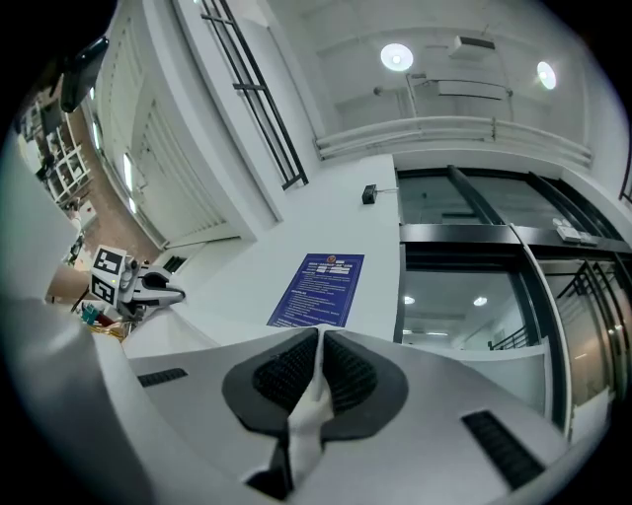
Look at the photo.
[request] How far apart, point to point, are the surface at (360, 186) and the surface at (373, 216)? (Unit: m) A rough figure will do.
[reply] Just about 0.58 m.
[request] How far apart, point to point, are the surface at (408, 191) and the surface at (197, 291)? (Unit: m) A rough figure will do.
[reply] Just about 2.65 m.
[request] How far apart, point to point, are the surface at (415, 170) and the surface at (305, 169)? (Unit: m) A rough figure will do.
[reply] Just about 1.87 m.
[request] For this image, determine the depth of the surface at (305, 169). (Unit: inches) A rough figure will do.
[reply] That's 90 in.
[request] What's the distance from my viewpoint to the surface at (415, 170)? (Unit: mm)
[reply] About 2094 mm.
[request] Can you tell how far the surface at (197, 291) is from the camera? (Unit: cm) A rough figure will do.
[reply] It's roughly 96 cm from the lens.
